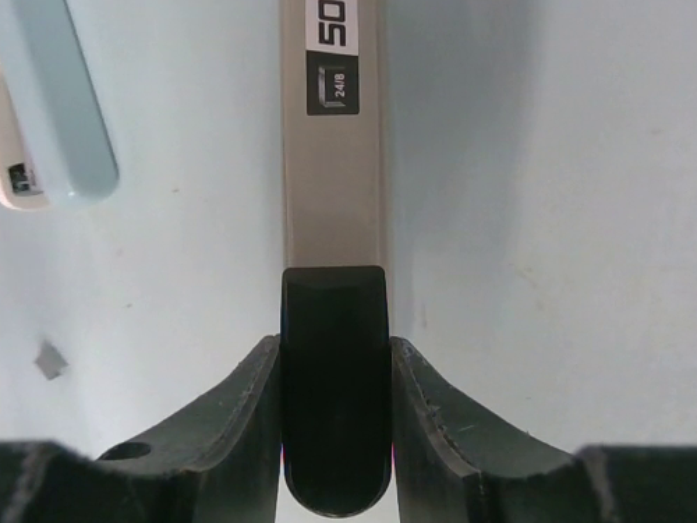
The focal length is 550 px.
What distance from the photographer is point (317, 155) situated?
14.1 centimetres

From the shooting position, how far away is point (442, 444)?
3.05 inches

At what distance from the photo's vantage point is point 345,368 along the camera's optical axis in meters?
0.136

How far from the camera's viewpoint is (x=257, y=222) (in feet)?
0.719

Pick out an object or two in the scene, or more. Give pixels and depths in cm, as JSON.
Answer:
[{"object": "stapler", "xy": [332, 119], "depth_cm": 14.1}]

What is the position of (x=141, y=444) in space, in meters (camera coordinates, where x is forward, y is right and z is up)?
(0.077, -0.030, -0.026)

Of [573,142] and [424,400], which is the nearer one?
[424,400]

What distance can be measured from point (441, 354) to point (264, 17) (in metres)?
0.135

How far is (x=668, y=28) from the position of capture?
0.142 meters

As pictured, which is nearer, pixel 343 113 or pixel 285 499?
pixel 343 113

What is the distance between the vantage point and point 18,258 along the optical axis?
29.9 cm

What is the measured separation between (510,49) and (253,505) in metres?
0.139

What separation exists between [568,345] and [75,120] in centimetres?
21.4

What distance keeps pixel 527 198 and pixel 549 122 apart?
23mm

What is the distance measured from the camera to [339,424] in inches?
5.36

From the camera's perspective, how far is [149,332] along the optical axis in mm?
267

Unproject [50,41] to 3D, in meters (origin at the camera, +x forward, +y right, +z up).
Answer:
(0.225, -0.124, 0.092)

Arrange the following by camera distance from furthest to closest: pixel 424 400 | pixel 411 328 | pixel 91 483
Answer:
pixel 411 328 → pixel 424 400 → pixel 91 483
